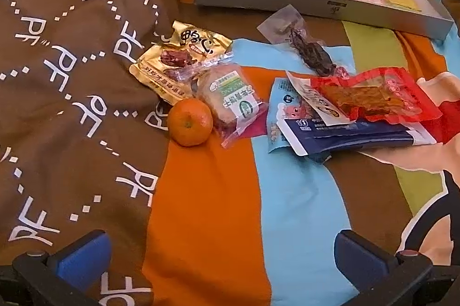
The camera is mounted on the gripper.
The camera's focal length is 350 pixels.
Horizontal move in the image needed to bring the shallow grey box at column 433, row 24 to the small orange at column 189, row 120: left.
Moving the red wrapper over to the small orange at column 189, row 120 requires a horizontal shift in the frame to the left.
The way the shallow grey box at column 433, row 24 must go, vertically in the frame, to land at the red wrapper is down.
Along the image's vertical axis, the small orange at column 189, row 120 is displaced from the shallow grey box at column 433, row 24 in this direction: down.
